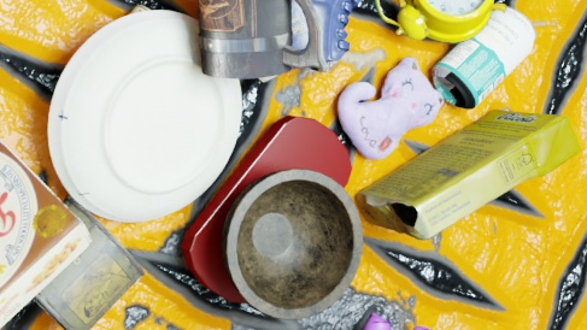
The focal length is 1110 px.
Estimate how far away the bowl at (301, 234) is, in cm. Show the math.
Edges: (293, 169), (293, 318)
Physical size: about 12.5 cm
Size in the image = 318 - 169 = 149 px
Distance = focal length * physical size / size in the image = 1110 * 12.5 / 149 = 93.1 cm
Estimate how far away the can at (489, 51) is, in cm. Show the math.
Edges: (443, 97), (526, 17)
Physical size: about 11.0 cm
Size in the image = sqrt((526 - 443)^2 + (97 - 17)^2) = 115 px
Distance = focal length * physical size / size in the image = 1110 * 11.0 / 115 = 106.2 cm
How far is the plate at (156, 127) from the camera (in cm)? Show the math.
Edges: (140, 8), (140, 221)
Physical size: about 17.7 cm
Size in the image = 221 - 8 = 213 px
Distance = focal length * physical size / size in the image = 1110 * 17.7 / 213 = 92.2 cm
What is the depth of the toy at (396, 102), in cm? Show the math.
Edges: (347, 135), (427, 78)
Physical size: about 9.1 cm
Size in the image = sqrt((427 - 347)^2 + (135 - 78)^2) = 98 px
Distance = focal length * physical size / size in the image = 1110 * 9.1 / 98 = 103.1 cm
